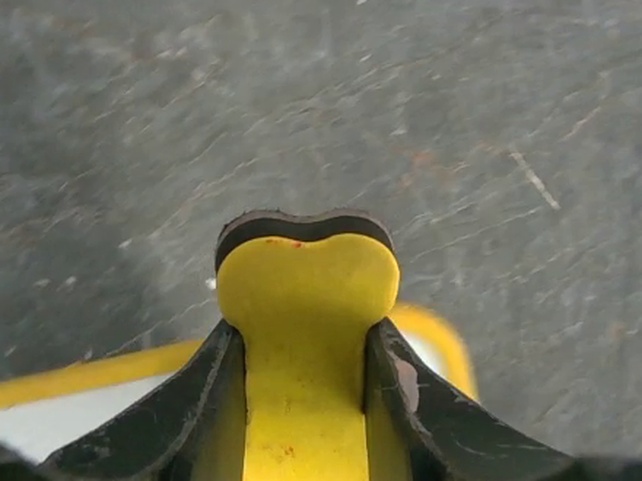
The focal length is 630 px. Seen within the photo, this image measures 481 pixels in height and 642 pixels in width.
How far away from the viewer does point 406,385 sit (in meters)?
0.10

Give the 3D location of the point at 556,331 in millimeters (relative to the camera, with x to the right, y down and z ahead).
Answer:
(168, 65, 449)

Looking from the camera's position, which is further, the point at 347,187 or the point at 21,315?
the point at 347,187

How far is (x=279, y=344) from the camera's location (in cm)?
13.0

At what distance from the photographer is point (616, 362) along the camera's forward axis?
50.1cm

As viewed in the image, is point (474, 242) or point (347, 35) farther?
point (474, 242)

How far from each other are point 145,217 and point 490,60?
0.739ft

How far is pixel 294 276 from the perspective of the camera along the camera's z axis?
0.12 metres

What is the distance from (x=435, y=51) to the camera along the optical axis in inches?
13.63

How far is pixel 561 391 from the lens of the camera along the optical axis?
46.3 centimetres

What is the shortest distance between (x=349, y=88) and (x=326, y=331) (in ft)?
0.69

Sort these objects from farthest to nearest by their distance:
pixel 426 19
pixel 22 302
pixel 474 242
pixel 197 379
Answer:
pixel 474 242, pixel 426 19, pixel 22 302, pixel 197 379

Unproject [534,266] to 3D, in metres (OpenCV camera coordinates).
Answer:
(0.143, 0.017, 0.424)

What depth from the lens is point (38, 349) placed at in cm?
24.7

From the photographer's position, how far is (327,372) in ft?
0.44

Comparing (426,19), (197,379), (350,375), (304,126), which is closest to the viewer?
(197,379)

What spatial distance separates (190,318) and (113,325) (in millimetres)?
35

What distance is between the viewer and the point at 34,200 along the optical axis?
0.24 metres

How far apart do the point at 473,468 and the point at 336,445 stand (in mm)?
82

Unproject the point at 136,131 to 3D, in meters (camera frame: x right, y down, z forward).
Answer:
(-0.076, -0.044, 0.258)

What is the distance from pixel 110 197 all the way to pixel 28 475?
230 millimetres

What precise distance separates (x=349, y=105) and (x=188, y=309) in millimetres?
128

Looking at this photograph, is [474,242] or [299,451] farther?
[474,242]
